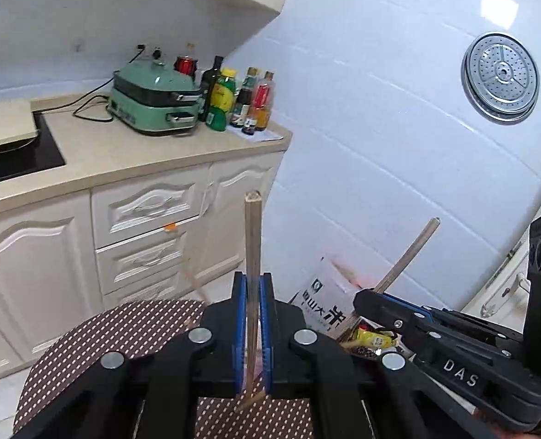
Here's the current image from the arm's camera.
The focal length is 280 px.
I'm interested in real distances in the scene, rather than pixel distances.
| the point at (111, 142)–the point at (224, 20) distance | 87.1 cm |
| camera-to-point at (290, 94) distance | 107.5 cm |
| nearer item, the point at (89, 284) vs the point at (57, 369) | the point at (57, 369) |
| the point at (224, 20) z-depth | 110.0 cm |
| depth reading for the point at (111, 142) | 69.4 cm |
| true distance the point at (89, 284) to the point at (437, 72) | 129.9 cm |
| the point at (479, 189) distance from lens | 74.7 cm |
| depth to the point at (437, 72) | 71.7 cm |
